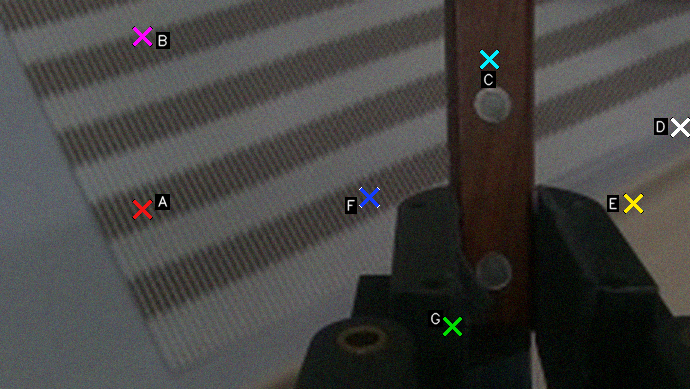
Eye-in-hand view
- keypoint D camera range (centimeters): 20.7
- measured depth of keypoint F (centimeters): 18.2
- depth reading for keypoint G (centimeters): 7.3
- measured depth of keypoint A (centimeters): 17.3
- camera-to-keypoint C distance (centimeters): 9.6
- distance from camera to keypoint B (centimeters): 19.4
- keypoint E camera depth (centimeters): 18.6
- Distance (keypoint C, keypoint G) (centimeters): 4.4
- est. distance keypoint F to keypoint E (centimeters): 8.1
